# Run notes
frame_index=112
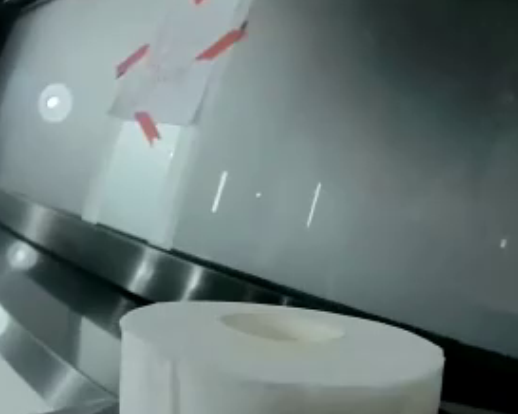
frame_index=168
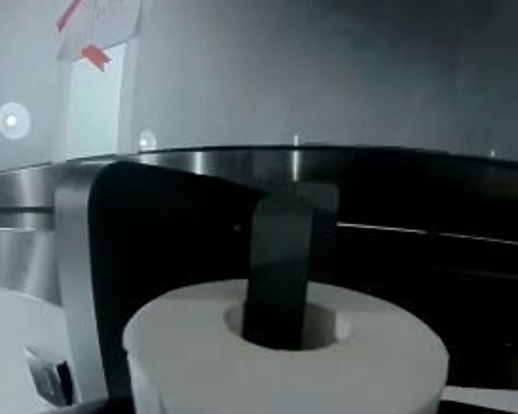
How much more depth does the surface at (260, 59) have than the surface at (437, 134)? I'd say 73 millimetres.
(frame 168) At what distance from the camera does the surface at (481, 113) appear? 323 millimetres, roughly.
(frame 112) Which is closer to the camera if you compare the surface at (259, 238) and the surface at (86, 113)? the surface at (259, 238)
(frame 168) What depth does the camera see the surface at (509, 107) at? Roughly 310 millimetres.
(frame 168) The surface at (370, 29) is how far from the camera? About 366 millimetres from the camera.
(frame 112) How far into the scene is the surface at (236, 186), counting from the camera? Somewhere near 459 millimetres.
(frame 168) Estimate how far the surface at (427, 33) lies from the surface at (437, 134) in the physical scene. Around 144 millimetres.
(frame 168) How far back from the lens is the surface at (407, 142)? Depth: 357 millimetres.
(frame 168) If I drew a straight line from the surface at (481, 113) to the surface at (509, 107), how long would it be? Somewhere around 45 millimetres.
